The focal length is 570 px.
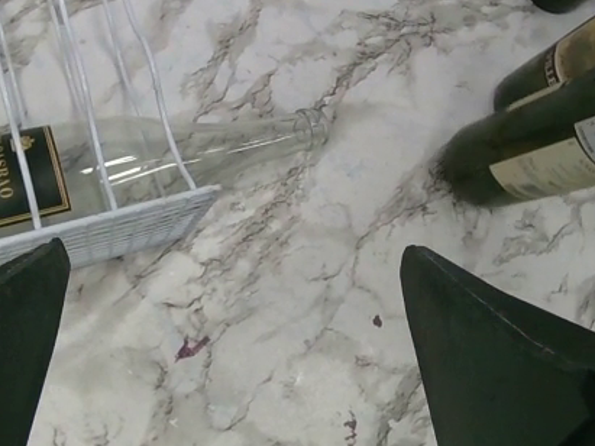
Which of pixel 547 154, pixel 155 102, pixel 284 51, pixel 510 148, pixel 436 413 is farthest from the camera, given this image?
pixel 284 51

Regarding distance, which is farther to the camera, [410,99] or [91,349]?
[410,99]

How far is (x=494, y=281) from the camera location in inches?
19.47

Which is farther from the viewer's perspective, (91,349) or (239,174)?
(239,174)

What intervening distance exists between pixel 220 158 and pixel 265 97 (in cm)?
6.7

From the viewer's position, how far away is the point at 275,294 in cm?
43.6

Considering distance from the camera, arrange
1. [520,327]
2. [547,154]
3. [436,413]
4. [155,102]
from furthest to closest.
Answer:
[155,102] → [547,154] → [436,413] → [520,327]

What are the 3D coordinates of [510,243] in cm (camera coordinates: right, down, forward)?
(18.4, 1.7, 50.6)

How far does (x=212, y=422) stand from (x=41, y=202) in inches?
7.72

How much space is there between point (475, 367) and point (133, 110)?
37.9 centimetres

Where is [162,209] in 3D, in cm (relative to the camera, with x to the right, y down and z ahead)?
(-6.9, -0.7, 28.7)

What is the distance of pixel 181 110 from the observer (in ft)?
1.446

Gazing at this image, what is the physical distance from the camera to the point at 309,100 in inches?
18.75

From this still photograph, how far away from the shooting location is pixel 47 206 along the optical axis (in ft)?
1.031

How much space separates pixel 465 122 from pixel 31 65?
1.218ft

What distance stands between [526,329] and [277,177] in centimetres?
37.0

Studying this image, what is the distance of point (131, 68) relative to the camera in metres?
0.435

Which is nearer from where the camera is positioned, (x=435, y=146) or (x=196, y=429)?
(x=196, y=429)

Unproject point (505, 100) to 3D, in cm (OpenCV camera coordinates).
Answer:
(18.6, -11.0, 51.2)

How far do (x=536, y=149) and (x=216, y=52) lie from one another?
10.05 inches

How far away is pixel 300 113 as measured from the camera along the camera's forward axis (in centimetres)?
47.1

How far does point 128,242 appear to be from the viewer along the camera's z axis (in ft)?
1.186

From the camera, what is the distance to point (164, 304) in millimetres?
409
